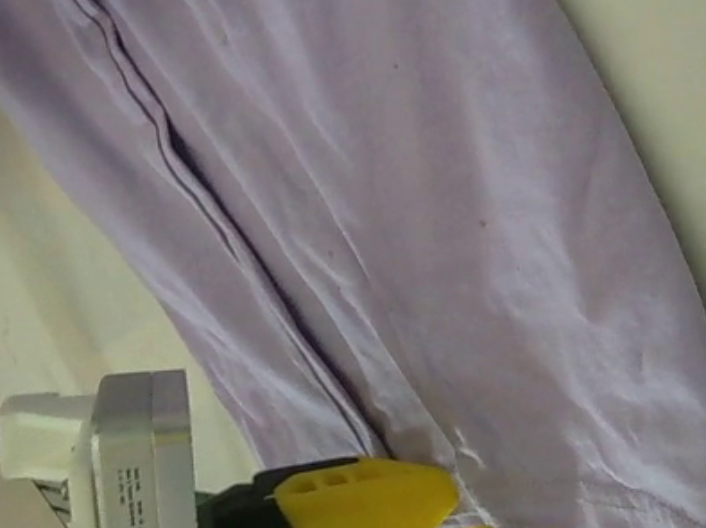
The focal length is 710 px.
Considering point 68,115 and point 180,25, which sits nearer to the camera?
point 180,25

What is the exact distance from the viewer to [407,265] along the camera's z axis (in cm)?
22.7

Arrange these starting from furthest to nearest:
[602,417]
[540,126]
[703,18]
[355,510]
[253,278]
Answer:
[253,278] > [355,510] > [602,417] > [540,126] > [703,18]

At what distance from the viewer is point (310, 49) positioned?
0.21 metres

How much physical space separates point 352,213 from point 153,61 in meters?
0.10

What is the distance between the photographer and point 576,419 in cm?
20.8

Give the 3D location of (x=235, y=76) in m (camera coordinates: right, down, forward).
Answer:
(-0.038, -0.061, 0.240)

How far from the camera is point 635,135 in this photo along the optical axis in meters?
0.16

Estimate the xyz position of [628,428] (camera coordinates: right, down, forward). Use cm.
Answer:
(8.0, 4.8, 19.5)

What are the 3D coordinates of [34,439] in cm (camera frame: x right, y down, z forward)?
(-7.9, 4.4, 17.8)

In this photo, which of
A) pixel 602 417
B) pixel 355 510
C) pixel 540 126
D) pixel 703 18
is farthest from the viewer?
pixel 355 510

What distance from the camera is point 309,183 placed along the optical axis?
0.790 feet

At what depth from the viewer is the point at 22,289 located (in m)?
0.50

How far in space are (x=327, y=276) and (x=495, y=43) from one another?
0.11 m

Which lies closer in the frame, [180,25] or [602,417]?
[602,417]

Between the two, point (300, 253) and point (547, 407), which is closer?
point (547, 407)

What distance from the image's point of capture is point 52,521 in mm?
786

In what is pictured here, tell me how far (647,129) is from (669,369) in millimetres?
64

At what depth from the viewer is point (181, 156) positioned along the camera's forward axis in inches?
11.22

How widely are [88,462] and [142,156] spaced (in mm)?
165

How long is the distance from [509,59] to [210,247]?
169 mm

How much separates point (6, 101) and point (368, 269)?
0.673ft

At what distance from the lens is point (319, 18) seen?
8.05 inches
